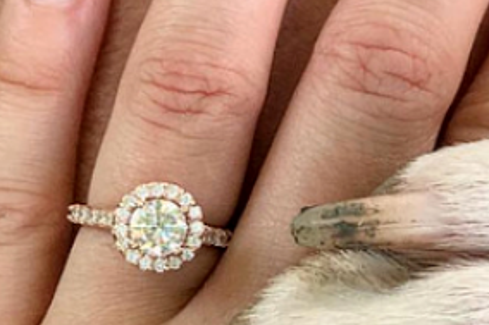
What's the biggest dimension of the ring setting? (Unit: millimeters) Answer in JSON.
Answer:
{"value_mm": 19}
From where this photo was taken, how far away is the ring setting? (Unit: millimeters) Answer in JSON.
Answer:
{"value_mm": 235}
